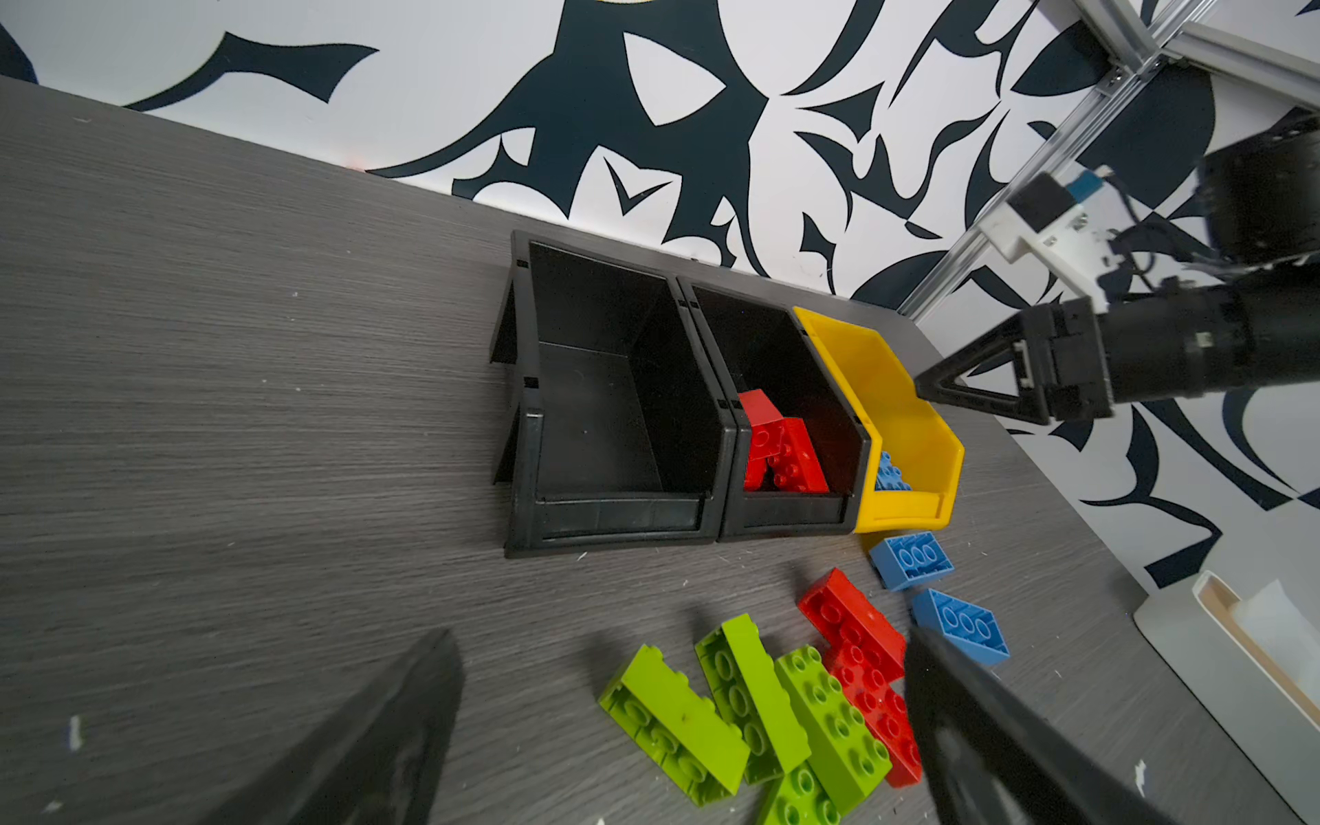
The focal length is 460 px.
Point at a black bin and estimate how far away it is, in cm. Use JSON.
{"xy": [616, 459], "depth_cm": 32.0}
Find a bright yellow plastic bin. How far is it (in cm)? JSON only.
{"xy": [905, 425], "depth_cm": 42.7}
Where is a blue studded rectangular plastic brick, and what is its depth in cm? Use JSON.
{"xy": [909, 559], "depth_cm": 35.1}
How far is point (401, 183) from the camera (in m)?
0.428
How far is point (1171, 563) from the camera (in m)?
0.584
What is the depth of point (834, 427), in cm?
34.3
